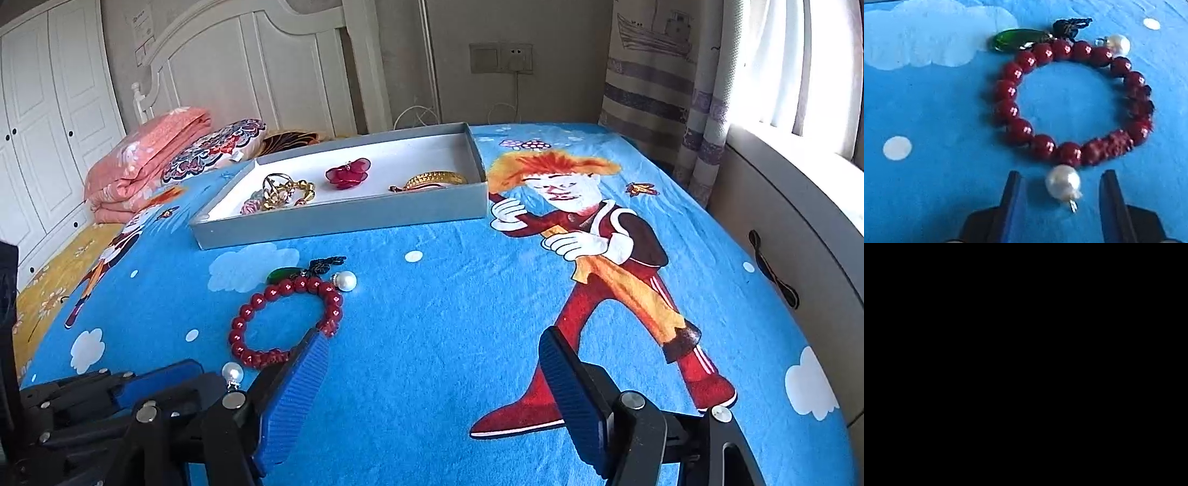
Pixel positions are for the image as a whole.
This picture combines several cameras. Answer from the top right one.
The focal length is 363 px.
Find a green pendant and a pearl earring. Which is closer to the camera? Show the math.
Green pendant: pixel (1013, 40), depth ≈ 19.1 cm
Pearl earring: pixel (1063, 182), depth ≈ 13.4 cm
Depths: 13.4 < 19.1
Answer: pearl earring
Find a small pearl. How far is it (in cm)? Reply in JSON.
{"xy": [1117, 44], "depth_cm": 20.1}
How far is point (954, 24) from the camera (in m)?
0.199
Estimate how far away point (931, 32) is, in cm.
19.1
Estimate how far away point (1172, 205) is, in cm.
14.8
